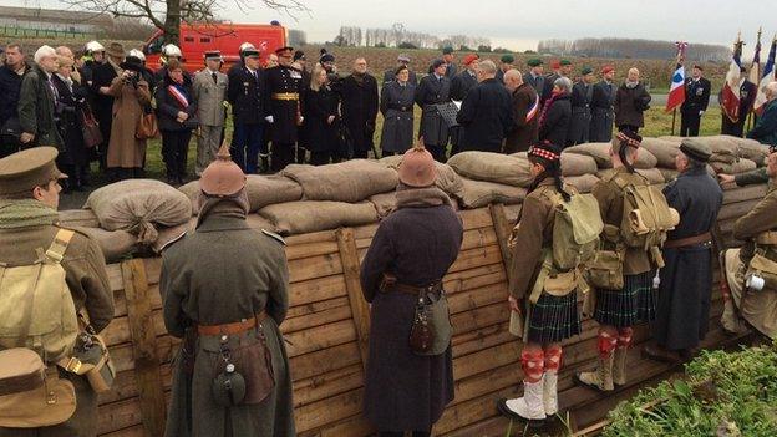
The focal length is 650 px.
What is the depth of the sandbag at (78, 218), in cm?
401.8
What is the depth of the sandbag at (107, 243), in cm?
377.3
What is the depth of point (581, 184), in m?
6.29
